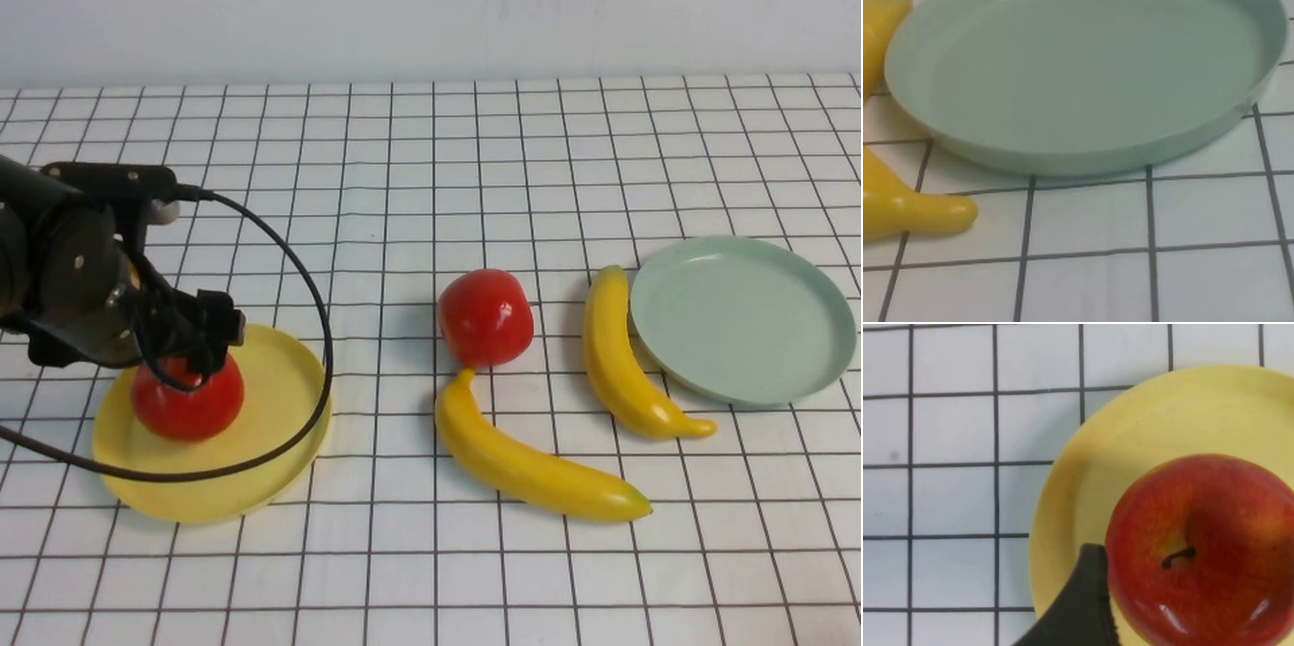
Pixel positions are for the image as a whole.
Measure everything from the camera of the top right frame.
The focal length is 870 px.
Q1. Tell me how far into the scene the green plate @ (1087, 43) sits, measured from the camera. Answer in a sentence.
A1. The distance between the lens and the green plate @ (1087, 43) is 446 millimetres.

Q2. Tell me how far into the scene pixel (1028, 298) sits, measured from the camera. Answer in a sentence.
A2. The distance between the lens and pixel (1028, 298) is 315 millimetres.

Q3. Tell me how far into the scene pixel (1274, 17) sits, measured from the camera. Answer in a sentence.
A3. The distance between the lens and pixel (1274, 17) is 418 millimetres.

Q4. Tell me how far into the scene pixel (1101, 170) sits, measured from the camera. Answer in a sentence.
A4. The distance between the lens and pixel (1101, 170) is 356 millimetres.

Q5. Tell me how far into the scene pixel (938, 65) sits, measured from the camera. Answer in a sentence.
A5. The distance between the lens and pixel (938, 65) is 440 millimetres.

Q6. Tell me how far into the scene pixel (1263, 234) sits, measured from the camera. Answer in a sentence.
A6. The distance between the lens and pixel (1263, 234) is 325 millimetres.

